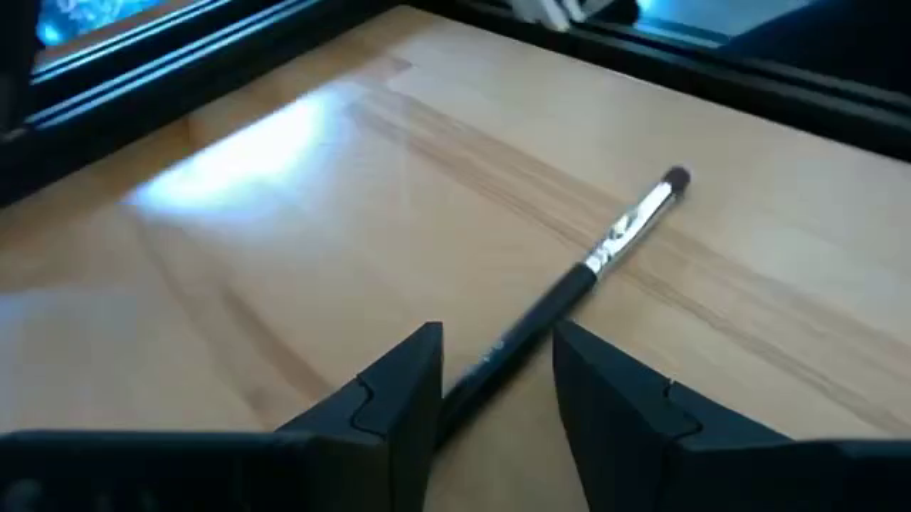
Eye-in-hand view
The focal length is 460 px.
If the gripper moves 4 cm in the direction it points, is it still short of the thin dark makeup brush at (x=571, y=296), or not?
no

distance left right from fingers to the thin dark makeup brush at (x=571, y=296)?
2 cm to the right

